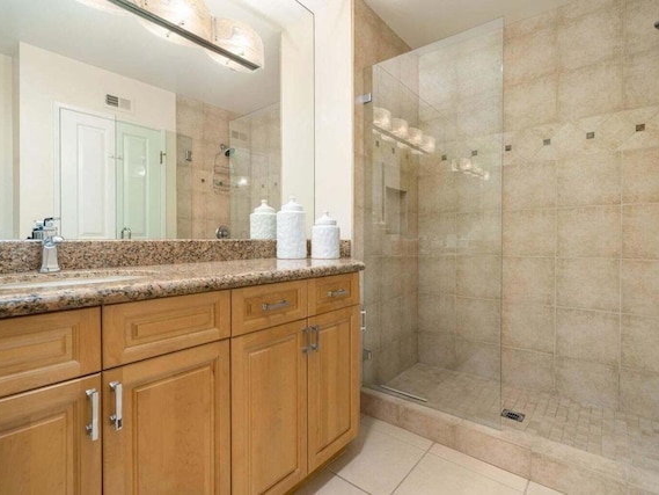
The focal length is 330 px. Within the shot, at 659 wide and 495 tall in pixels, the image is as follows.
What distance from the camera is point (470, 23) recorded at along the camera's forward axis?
6.96 ft

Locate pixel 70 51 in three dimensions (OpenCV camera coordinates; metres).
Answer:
(-0.93, -0.70, 1.16)

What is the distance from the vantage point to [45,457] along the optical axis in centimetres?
63

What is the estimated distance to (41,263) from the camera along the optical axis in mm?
1041

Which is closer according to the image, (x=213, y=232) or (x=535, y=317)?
(x=213, y=232)

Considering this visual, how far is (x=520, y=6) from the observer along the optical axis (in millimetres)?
1977

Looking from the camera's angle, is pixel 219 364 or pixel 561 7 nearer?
pixel 219 364

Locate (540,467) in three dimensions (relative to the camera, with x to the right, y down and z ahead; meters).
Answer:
(0.85, 0.89, 1.34)

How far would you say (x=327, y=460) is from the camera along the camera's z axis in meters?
1.29

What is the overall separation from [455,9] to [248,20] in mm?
1231

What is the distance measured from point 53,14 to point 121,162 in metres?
0.52

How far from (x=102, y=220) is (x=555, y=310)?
2.42m

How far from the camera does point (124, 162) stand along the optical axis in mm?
1295

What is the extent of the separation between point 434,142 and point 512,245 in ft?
2.75

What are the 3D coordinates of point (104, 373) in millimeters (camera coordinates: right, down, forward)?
(-483, 271, 701)

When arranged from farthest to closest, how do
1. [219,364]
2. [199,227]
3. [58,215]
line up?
[199,227] → [58,215] → [219,364]

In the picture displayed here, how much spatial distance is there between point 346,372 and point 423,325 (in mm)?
1058

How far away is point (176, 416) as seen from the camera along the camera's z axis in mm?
822

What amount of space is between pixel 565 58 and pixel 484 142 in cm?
72

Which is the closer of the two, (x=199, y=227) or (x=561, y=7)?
(x=199, y=227)

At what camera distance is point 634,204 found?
179cm

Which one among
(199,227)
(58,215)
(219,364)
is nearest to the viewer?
(219,364)

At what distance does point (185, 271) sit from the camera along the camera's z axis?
105 centimetres
